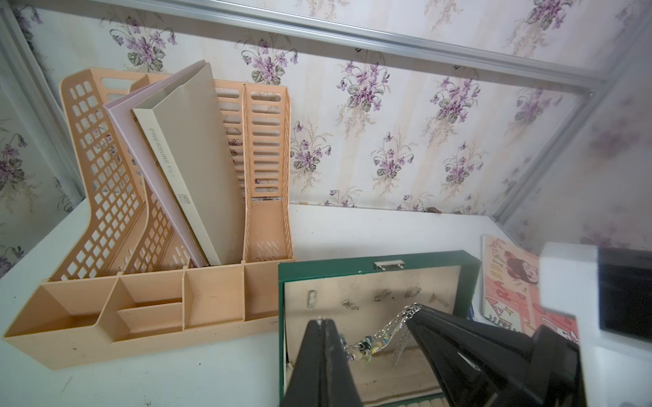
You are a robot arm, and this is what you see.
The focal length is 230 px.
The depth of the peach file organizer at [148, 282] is 32.3 centimeters.
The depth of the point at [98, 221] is 38.5 centimeters.
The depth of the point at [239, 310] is 36.0 centimeters.
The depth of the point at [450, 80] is 53.2 centimeters.
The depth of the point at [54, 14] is 40.6 centimeters.
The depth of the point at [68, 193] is 53.5 centimeters.
